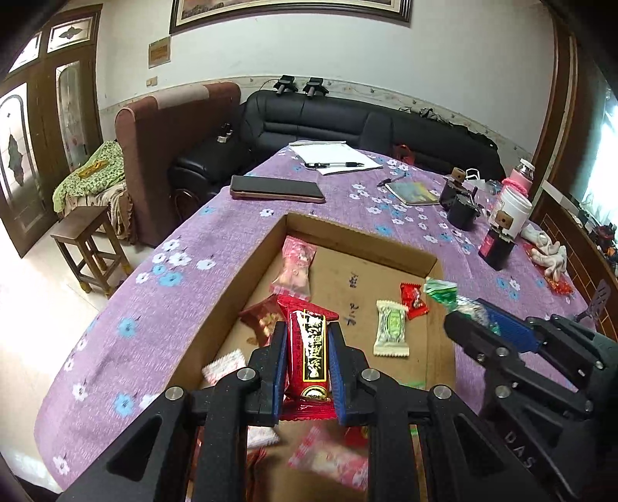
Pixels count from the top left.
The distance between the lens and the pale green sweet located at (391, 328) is 20.6 cm.
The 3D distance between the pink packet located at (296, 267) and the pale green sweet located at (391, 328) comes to 11.5 cm.
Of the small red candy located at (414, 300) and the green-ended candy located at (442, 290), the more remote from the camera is the small red candy.
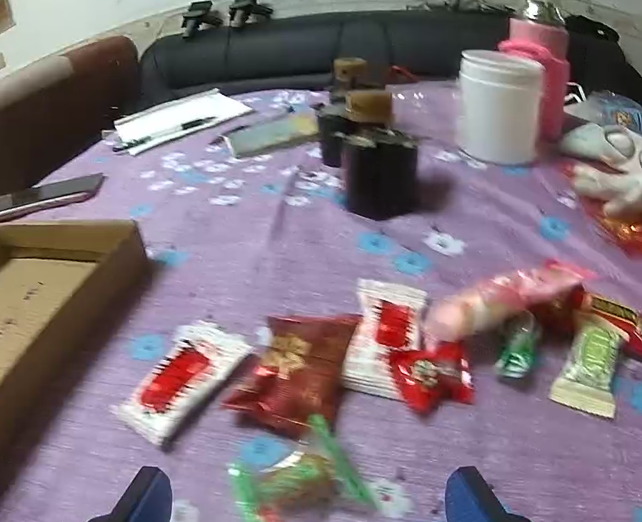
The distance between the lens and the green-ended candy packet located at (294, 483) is 14.6 cm.
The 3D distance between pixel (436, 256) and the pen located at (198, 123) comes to 45.3 cm.
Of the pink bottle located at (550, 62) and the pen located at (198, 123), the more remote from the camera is the pen.
